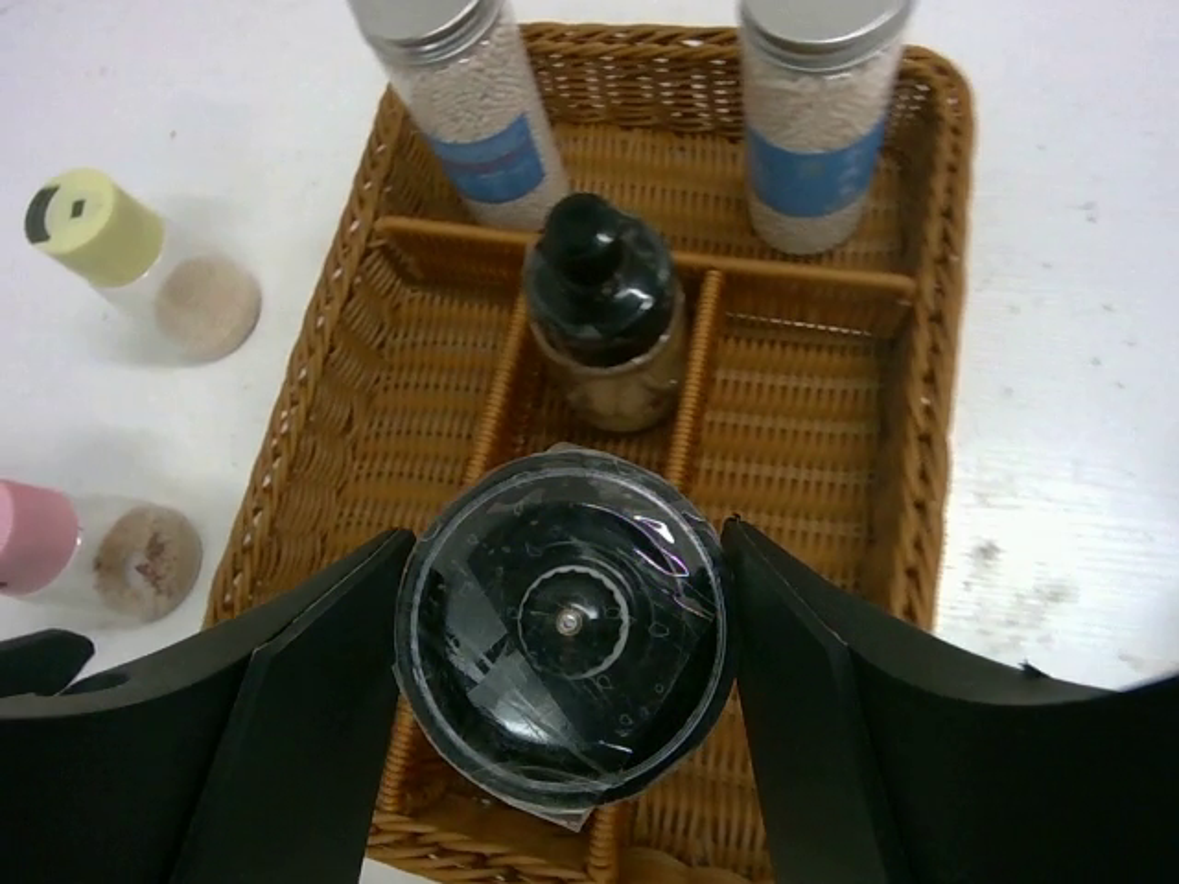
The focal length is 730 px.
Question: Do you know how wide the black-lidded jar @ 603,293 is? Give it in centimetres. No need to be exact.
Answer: 6 cm

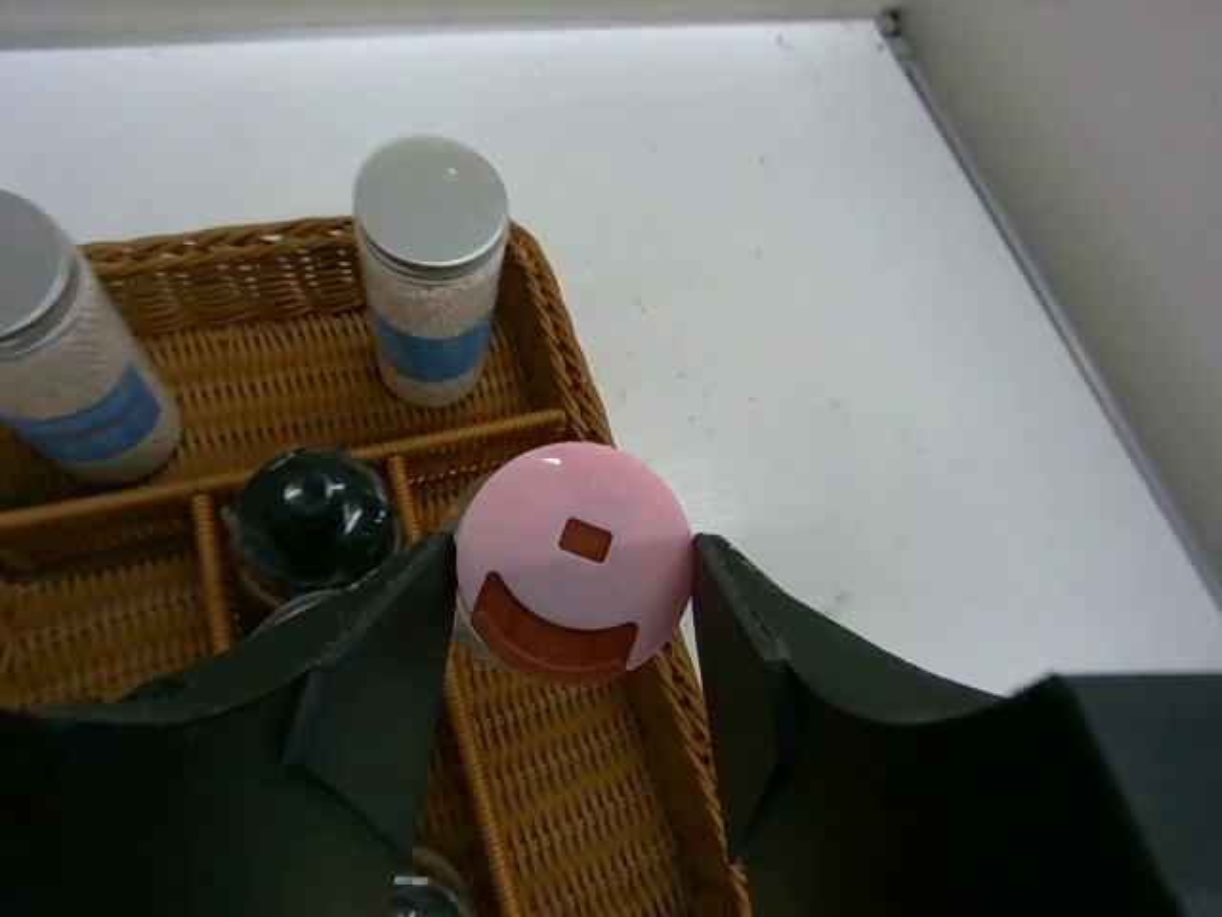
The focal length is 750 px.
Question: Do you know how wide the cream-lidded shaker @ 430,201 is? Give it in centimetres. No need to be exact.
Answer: 5 cm

